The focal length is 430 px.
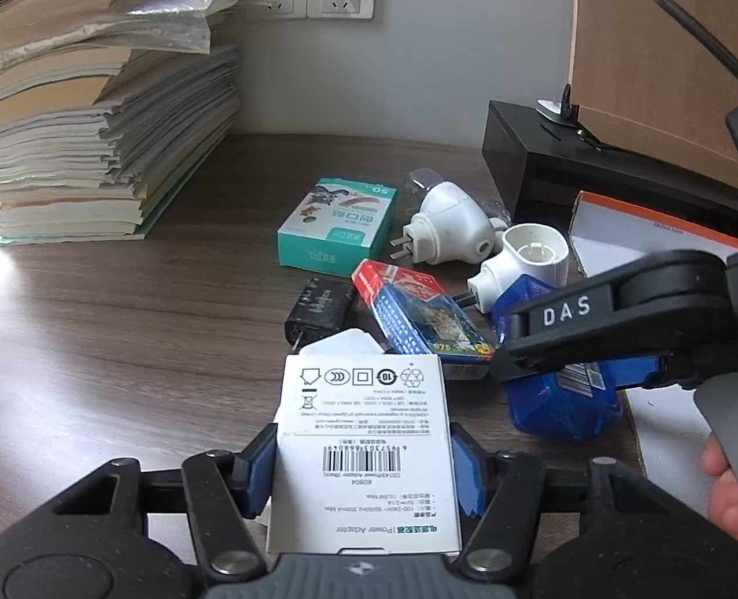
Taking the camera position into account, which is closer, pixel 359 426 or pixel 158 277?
pixel 359 426

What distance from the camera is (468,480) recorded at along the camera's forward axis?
0.11 meters

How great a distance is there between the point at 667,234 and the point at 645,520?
419 mm

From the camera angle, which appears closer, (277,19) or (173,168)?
(173,168)

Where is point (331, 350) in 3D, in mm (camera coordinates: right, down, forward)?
(-20, 27, 229)

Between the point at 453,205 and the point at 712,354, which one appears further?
the point at 453,205

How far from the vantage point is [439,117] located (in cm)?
55.2

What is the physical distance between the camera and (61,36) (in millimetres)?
212

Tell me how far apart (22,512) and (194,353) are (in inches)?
5.95

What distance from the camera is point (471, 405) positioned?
23.9 centimetres

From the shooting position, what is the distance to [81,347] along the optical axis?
255mm

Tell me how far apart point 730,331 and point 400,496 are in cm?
13.4

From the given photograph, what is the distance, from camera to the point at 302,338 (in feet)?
0.85

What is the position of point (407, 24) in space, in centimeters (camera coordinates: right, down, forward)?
(5.0, -35.8, 47.6)

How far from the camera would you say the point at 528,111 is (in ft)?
1.58

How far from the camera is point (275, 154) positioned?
50.7cm

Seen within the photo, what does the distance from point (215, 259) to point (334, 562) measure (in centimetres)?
31.0

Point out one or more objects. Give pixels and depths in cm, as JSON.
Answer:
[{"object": "white power adapter box", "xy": [364, 403], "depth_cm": 14.2}, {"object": "blue floss box", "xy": [557, 415], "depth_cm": 18.8}]
